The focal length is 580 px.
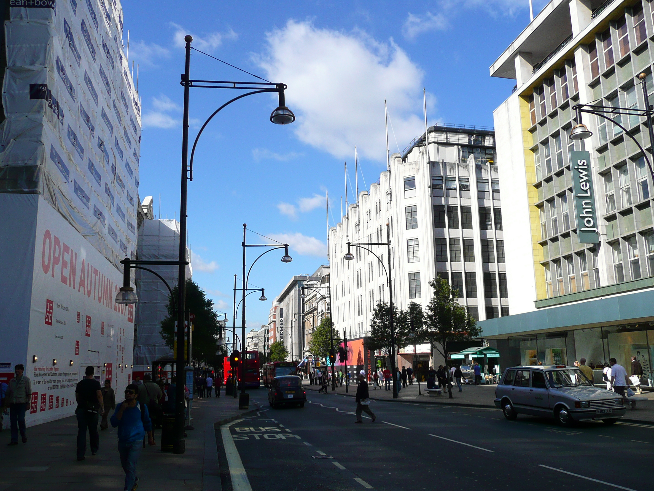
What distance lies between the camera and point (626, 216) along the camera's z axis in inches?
1196

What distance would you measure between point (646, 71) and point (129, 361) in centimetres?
3410

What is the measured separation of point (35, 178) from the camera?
61.7 ft

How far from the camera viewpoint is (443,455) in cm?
1229

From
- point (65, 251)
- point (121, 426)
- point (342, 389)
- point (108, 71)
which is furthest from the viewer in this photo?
point (342, 389)

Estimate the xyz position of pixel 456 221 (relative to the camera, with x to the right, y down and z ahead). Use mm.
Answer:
(14207, -2601, 63857)

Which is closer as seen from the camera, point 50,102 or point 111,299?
point 50,102

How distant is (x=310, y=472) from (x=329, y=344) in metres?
69.1

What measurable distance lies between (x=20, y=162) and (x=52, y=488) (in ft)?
43.6

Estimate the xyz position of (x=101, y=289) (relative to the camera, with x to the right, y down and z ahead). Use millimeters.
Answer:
(-11302, 2221, 28933)

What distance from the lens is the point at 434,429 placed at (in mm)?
17445

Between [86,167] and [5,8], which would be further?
[86,167]

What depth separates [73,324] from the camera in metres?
23.3

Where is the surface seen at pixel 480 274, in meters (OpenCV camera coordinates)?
(16.52, 3.14, 62.57)

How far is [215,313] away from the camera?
60.4 meters

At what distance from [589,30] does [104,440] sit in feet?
104

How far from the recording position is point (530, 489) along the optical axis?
29.1 feet

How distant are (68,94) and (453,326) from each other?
28839mm

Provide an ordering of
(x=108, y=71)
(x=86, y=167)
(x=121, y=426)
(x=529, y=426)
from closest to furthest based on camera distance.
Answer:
(x=121, y=426) → (x=529, y=426) → (x=86, y=167) → (x=108, y=71)

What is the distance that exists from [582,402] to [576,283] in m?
19.9

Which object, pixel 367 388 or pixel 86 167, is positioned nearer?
pixel 367 388

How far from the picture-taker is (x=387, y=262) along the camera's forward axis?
230 ft

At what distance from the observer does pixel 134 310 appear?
4293 cm
